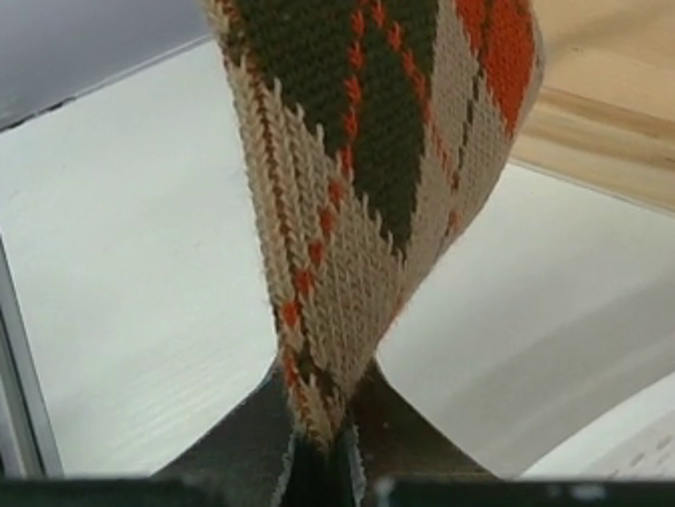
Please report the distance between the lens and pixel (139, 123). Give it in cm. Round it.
I'd estimate 51 centimetres.
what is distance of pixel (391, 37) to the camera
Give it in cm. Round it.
Looks like 10 centimetres.
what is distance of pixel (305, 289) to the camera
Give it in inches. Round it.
The camera is 4 inches from pixel (305, 289).
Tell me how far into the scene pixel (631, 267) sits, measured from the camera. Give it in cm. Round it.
The camera is 39 centimetres from pixel (631, 267).
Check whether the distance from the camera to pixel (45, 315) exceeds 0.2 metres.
yes
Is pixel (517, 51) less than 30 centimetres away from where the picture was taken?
yes
